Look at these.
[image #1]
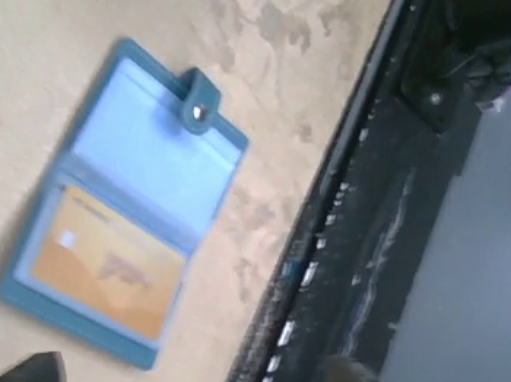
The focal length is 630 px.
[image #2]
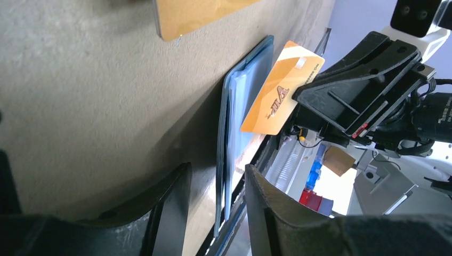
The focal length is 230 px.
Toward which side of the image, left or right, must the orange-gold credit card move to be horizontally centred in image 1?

right

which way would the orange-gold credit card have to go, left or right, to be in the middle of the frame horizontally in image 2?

left

